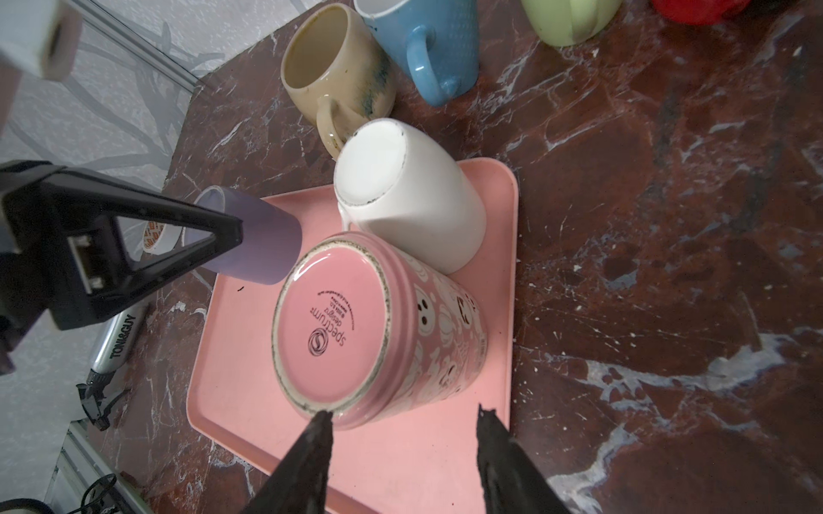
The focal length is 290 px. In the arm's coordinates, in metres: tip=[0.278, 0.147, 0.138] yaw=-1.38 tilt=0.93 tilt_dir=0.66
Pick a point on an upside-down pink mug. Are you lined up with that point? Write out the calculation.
Upside-down pink mug: pixel (339, 324)
Where the gripper would land if it went straight down: (494, 392)
Error right in the image ≈ -0.038 m
Error up in the image ≈ 0.034 m
Image right, in the arm's axes = (cos(yaw), sin(yaw)) = (cos(-1.38), sin(-1.38)) = (0.190, -0.982)
Image up, in the arm's axes = (-sin(yaw), cos(yaw)) = (0.982, 0.190)
Move = error right * image right + error up * image up = -0.038 * (0.190, -0.982) + 0.034 * (0.982, 0.190) = (0.026, 0.044) m
New position = tip + move = (0.278, 0.147) + (0.026, 0.044) = (0.304, 0.191) m
Distance to move = sqrt(0.026^2 + 0.044^2) = 0.051 m
Lined up (within 0.02 m)? 0.051 >= 0.02, so no
